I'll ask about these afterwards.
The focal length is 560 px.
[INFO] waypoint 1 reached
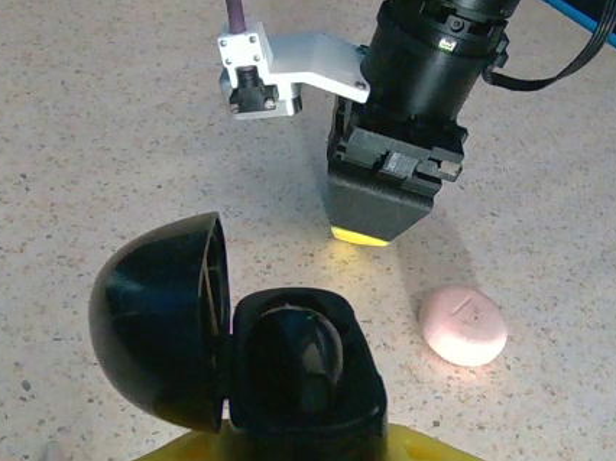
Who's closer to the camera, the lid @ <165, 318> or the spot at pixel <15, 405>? lid @ <165, 318>
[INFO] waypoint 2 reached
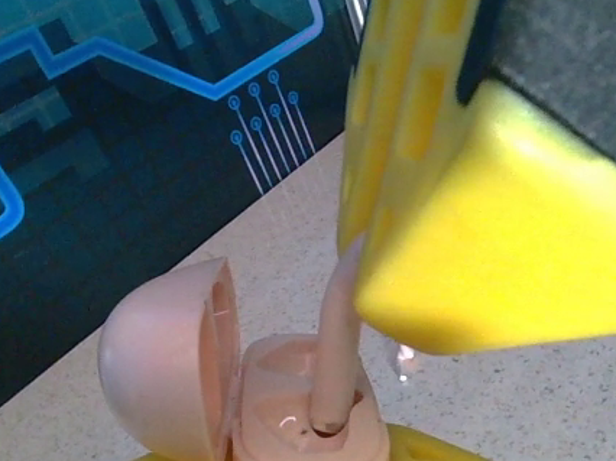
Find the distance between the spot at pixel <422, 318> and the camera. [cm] 6.7
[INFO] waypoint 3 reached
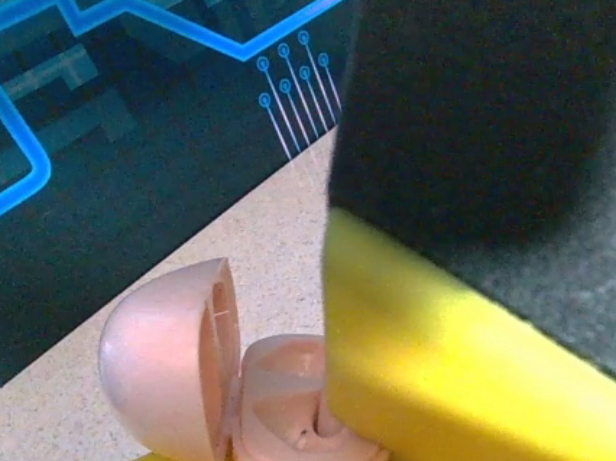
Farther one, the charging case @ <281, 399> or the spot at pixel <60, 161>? spot at pixel <60, 161>
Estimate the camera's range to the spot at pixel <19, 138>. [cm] 52.8
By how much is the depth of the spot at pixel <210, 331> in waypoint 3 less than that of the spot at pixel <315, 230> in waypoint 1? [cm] 28.6
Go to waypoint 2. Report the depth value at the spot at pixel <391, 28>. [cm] 7.9
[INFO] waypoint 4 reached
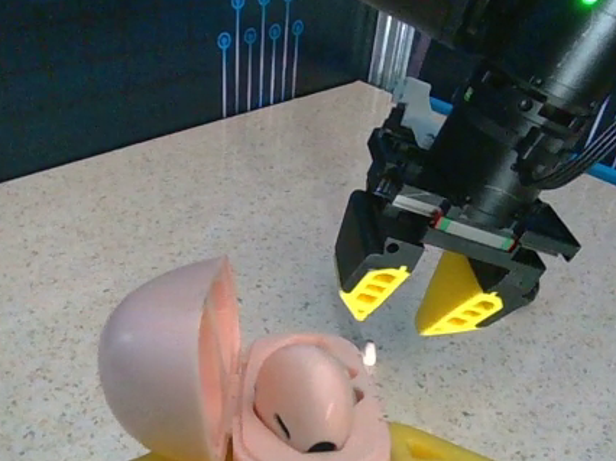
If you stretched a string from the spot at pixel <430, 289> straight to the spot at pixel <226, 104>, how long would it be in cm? 39.2
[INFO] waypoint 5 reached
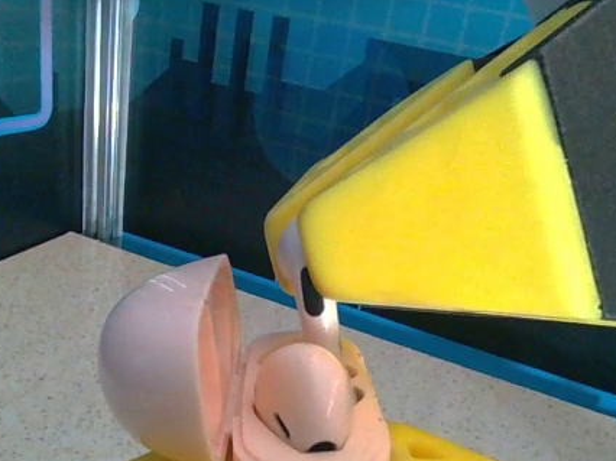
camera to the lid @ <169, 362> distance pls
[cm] 6.4
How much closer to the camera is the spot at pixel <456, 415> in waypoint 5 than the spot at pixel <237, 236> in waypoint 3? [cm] 12.7
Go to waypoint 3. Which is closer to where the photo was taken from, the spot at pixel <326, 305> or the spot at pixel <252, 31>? spot at pixel <326, 305>
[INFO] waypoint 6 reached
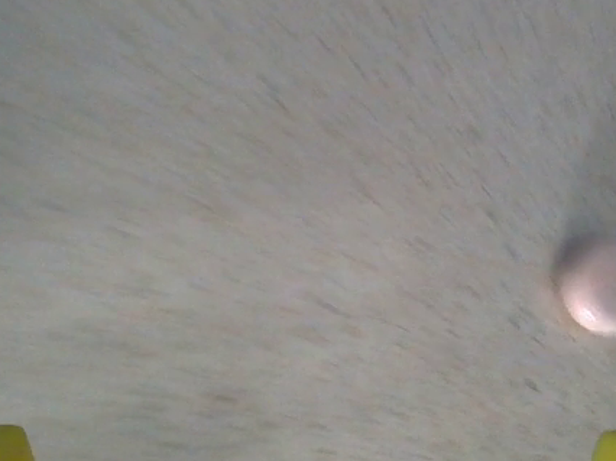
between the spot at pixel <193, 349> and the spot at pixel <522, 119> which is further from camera spot at pixel <522, 119>
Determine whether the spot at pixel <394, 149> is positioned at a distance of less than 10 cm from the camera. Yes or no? No
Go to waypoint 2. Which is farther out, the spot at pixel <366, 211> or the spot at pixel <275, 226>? spot at pixel <275, 226>
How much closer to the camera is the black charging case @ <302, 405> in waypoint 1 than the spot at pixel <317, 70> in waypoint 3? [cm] 68.9
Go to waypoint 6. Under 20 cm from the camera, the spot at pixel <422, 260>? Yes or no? No
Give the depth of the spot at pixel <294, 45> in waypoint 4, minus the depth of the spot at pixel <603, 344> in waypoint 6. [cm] 39.5
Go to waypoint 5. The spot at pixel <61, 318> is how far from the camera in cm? 53.8
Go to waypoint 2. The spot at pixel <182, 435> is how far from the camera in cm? 6.3
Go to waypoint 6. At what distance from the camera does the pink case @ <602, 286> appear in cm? 27.4
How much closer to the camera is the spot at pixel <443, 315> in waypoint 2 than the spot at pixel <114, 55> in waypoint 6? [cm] 17.9
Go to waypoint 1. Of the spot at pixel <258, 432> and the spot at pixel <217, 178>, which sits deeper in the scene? spot at pixel <217, 178>
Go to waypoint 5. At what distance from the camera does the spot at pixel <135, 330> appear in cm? 6.9
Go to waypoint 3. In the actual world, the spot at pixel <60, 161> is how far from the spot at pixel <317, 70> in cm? 35.4
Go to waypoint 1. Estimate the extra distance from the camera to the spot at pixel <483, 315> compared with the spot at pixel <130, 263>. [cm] 23.9
